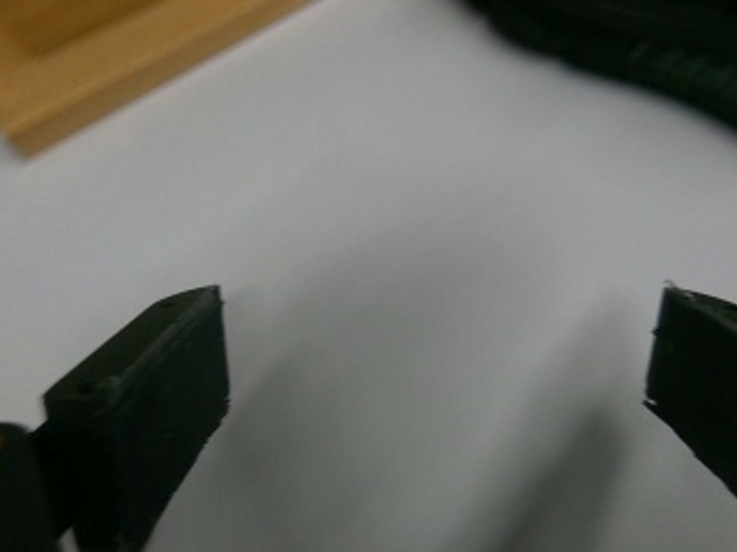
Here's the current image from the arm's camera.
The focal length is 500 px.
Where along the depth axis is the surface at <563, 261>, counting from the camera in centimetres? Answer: 13.0 centimetres
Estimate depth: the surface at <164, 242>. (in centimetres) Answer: 13.2 centimetres
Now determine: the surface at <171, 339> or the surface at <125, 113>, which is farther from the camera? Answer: The surface at <125, 113>
